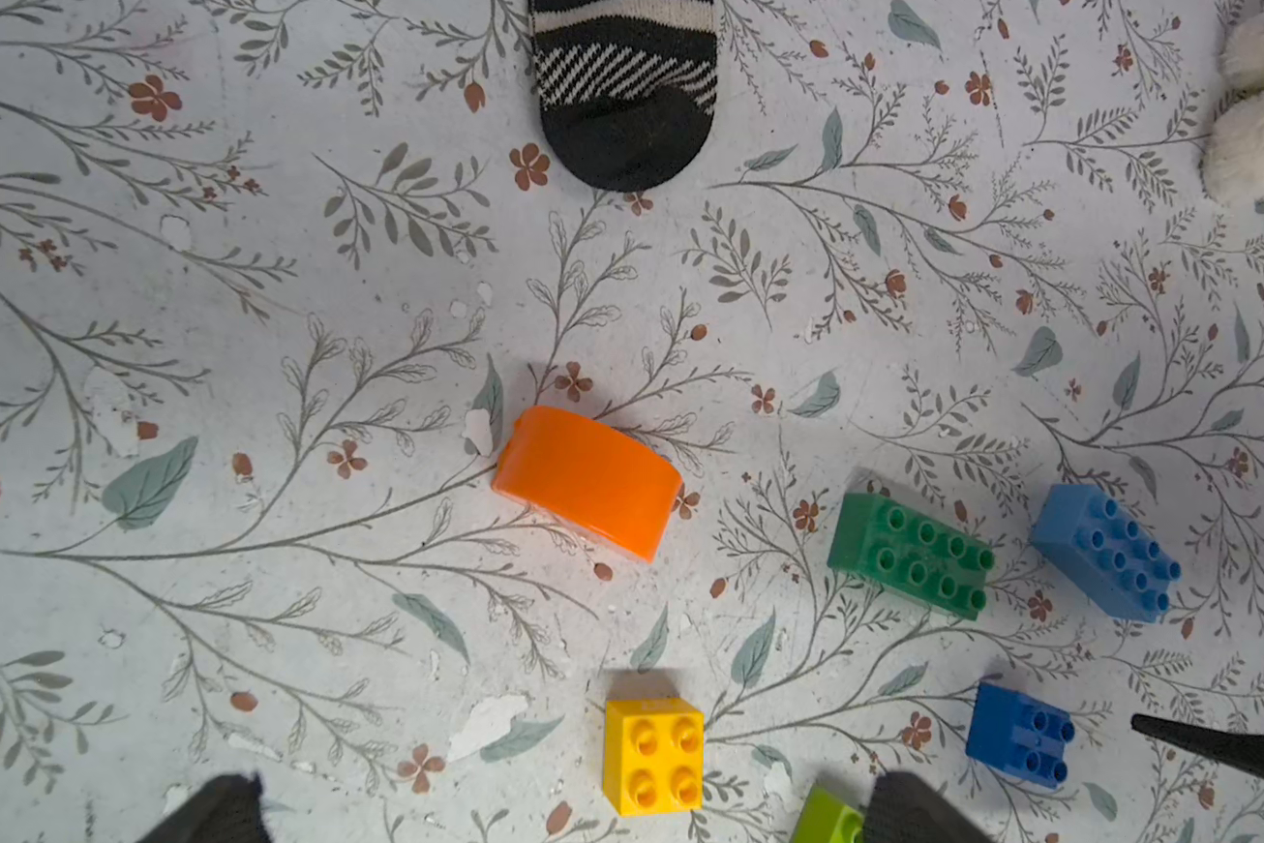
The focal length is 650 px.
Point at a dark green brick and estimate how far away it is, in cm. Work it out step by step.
Position in the image: (910, 554)
Endpoints: (837, 522), (986, 583)
Size in pixels = √((986 - 837)² + (583 - 522)²) = 161 px
Real size ≈ 7.0 cm
Distance = focal length × real size / size in pixels = 650 × 7.0 / 161 = 28.3 cm
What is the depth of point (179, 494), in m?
0.211
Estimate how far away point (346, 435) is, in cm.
22.6
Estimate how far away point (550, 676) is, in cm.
24.0
